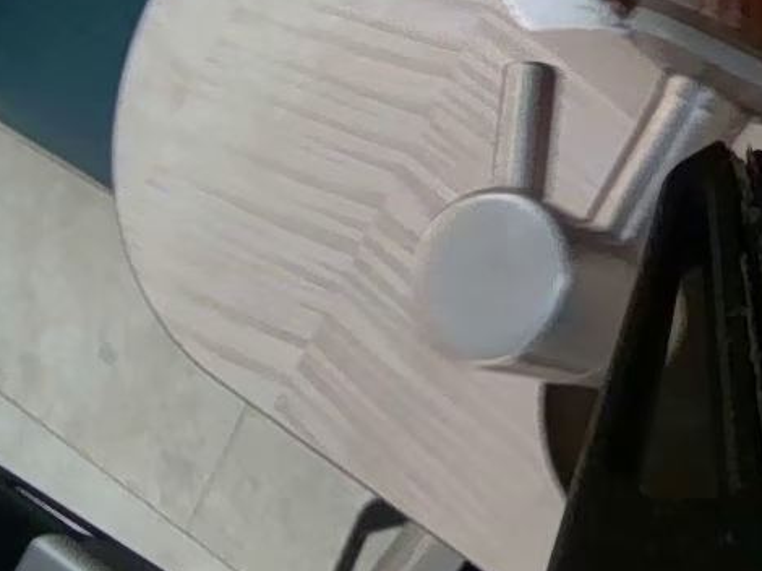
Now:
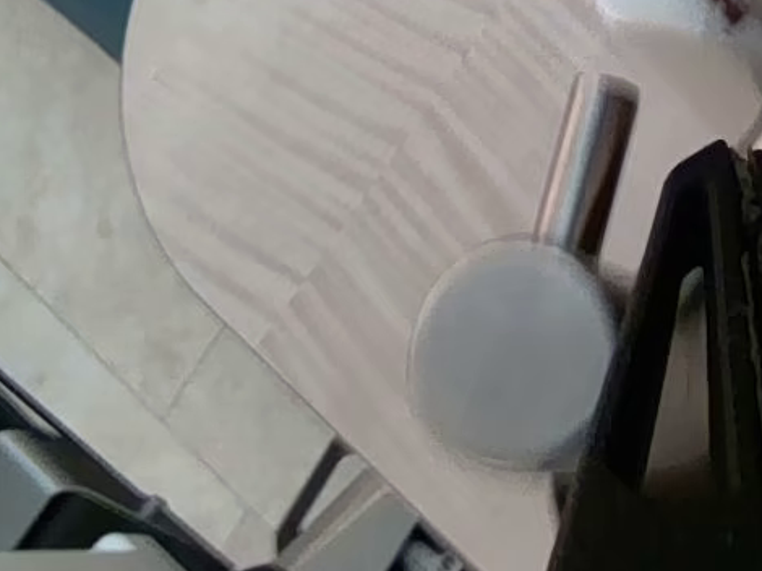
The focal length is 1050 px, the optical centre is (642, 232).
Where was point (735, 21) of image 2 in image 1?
[627, 13]
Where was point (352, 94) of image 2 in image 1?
[329, 167]
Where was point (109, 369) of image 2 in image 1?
[127, 490]
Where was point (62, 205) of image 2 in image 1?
[62, 336]
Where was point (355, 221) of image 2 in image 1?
[348, 281]
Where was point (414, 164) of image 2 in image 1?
[394, 221]
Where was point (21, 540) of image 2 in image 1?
out of view
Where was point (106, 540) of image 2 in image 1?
out of view
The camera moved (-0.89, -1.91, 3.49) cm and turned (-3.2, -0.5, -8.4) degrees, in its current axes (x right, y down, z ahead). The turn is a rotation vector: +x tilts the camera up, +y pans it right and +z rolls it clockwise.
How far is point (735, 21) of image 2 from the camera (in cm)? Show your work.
In image 1: (627, 13)
Lens distortion: small
With the camera's turn undone = (627, 13) rotated by (3.2, 0.5, 8.4) degrees = (673, -48)
Parallax in y = -48 - 21 = -69 px
Pixels from centre = -48 - 232 = -280 px
Depth = (focal length · move down - pixels from centre · move ahead) / parallax = (1050 · (-1.91) - (-280) · 3.49) / (-69) = (-2005.5 - (-977.2)) / (-69) = -1028.3 / (-69) = 14.9 cm
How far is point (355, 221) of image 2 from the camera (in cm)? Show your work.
In image 1: (348, 281)
Lens distortion: small
With the camera's turn undone = (348, 281) rotated by (3.2, 0.5, 8.4) degrees = (358, 180)
Parallax in y = 180 - 221 = -41 px
Pixels from centre = 180 - 232 = -52 px
Depth = (focal length · move down - pixels from centre · move ahead) / parallax = (1050 · (-1.91) - (-52) · 3.49) / (-41) = (-2005.5 - (-181.48)) / (-41) = -1824.02 / (-41) = 44.5 cm
